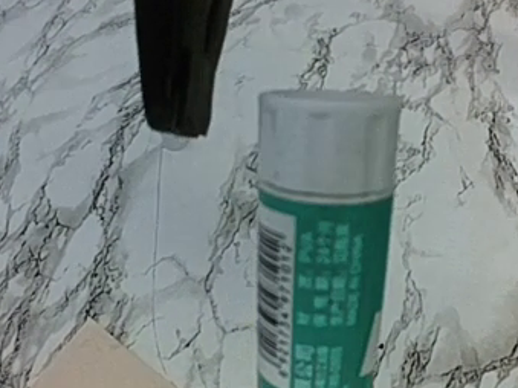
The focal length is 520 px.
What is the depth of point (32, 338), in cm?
28.5
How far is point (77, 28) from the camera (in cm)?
48.6
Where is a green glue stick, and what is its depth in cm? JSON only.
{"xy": [327, 142], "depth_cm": 6.1}
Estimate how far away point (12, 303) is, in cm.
29.9
